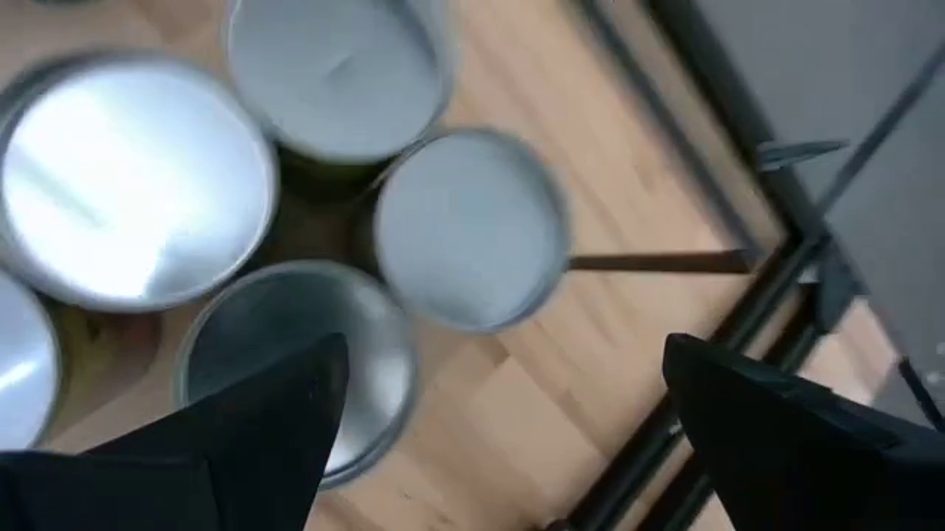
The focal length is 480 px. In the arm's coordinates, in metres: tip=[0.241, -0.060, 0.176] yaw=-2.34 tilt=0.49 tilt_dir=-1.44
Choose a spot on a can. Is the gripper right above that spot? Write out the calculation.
Can: pixel (53, 363)
Where the gripper would land: (452, 328)
Gap right in the image ≈ -0.109 m
Gap up in the image ≈ -0.007 m
Image right, in the arm's axes = (cos(yaw), sin(yaw)) = (cos(-2.34), sin(-2.34)) = (-0.696, -0.718)
Image up, in the arm's axes = (-sin(yaw), cos(yaw)) = (0.718, -0.696)
Move = gap right * image right + gap up * image up = -0.109 * (-0.696, -0.718) + (-0.007) * (0.718, -0.696) = (0.071, 0.083) m
New position = tip + move = (0.241, -0.060) + (0.071, 0.083) = (0.312, 0.023) m
Distance to move = sqrt(0.071^2 + 0.083^2) = 0.109 m
Lined up (within 0.02 m)? 0.109 >= 0.02, so no
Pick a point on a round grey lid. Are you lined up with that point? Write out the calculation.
Round grey lid: pixel (139, 168)
Where the gripper would land: (452, 328)
Gap right in the image ≈ -0.089 m
Gap up in the image ≈ 0.046 m
Image right, in the arm's axes = (cos(yaw), sin(yaw)) = (cos(-2.34), sin(-2.34)) = (-0.696, -0.718)
Image up, in the arm's axes = (-sin(yaw), cos(yaw)) = (0.718, -0.696)
Move = gap right * image right + gap up * image up = -0.089 * (-0.696, -0.718) + 0.046 * (0.718, -0.696) = (0.095, 0.032) m
New position = tip + move = (0.241, -0.060) + (0.095, 0.032) = (0.336, -0.028) m
Distance to move = sqrt(0.095^2 + 0.032^2) = 0.100 m
Lined up (within 0.02 m)? 0.100 >= 0.02, so no
